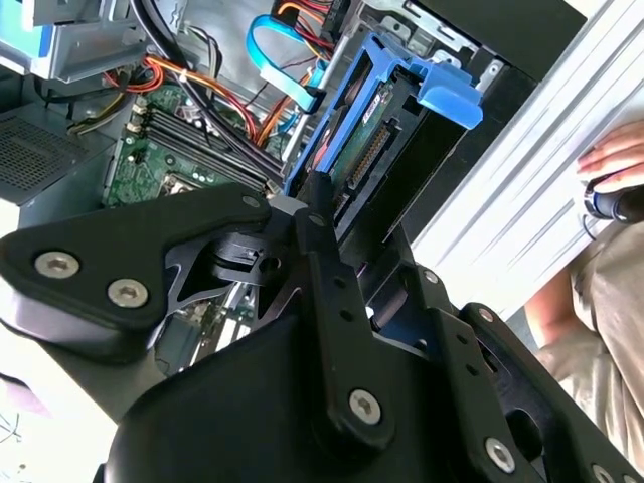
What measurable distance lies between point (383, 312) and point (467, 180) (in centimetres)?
34.5

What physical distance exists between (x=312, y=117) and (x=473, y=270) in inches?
12.84

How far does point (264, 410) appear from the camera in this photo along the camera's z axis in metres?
0.064

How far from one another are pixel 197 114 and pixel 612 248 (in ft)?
1.986

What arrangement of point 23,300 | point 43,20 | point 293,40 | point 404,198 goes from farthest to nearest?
point 293,40, point 43,20, point 404,198, point 23,300

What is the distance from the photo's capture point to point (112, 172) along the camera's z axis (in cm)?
43.1

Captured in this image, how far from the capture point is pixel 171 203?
94 mm

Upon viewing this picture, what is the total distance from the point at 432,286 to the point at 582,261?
65.1cm

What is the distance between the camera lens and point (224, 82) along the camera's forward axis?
0.386 m

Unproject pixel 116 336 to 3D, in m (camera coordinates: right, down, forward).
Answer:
(-0.033, 0.016, 0.063)

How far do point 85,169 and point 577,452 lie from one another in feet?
1.365

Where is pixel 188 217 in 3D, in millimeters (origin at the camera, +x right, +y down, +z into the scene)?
(-31, -5, 93)

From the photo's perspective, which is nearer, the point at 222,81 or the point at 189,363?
the point at 222,81

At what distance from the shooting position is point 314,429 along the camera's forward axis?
0.064 meters

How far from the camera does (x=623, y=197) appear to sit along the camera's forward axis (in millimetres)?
383

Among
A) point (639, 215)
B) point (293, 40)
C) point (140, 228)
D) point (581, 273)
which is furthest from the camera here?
point (581, 273)

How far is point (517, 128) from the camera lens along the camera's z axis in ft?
1.311

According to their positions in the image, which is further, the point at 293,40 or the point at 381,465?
the point at 293,40

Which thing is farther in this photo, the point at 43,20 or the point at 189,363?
the point at 189,363

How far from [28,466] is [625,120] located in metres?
2.886

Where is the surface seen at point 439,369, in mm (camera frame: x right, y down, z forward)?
(26, 28, 87)

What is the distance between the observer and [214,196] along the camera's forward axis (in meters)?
0.104

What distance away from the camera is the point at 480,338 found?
0.111 metres
